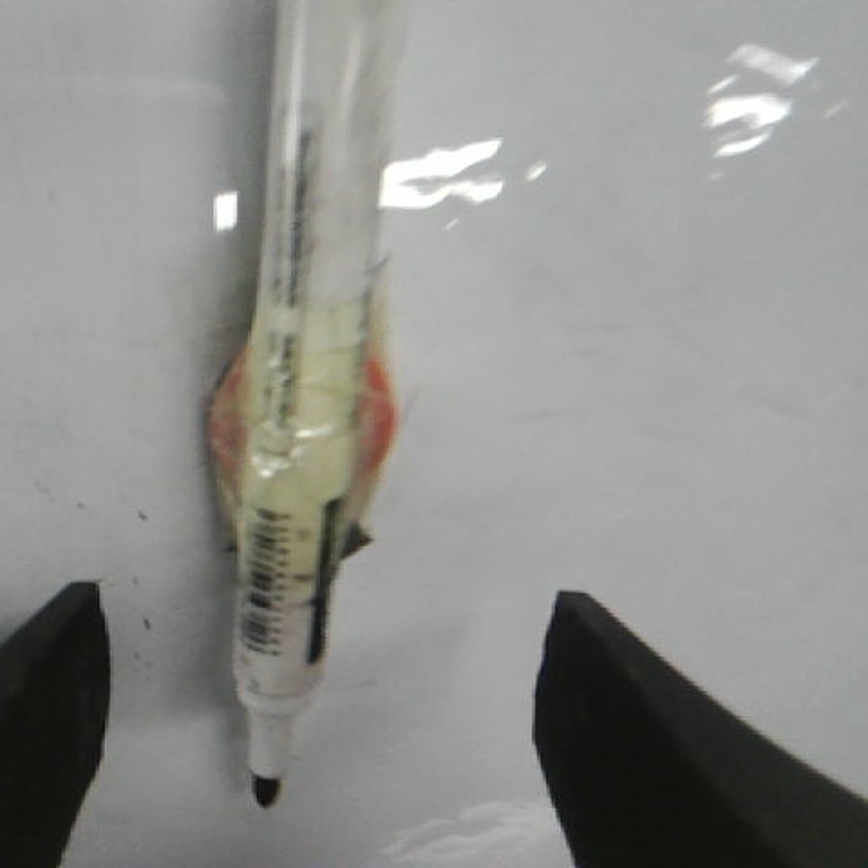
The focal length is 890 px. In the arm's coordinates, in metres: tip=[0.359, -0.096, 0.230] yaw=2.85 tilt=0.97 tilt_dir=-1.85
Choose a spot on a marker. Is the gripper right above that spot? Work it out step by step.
Marker: at (304, 416)
Going straight down, the gripper lands at: (317, 772)
Gap right in the picture: about -0.004 m
Gap up in the picture: about 0.030 m
Picture right, in the arm's axes = (cos(yaw), sin(yaw)) = (cos(2.85), sin(2.85)) = (-0.958, 0.287)
Picture up, in the arm's axes = (-sin(yaw), cos(yaw)) = (-0.287, -0.958)
Move = gap right * picture right + gap up * picture up = -0.004 * (-0.958, 0.287) + 0.030 * (-0.287, -0.958) = (-0.005, -0.030) m
New position = tip + move = (0.359, -0.096) + (-0.005, -0.030) = (0.354, -0.126) m
Length of the move = sqrt((-0.005)^2 + (-0.030)^2) = 0.030 m
Lined up (within 0.02 m)? 0.030 >= 0.02, so no
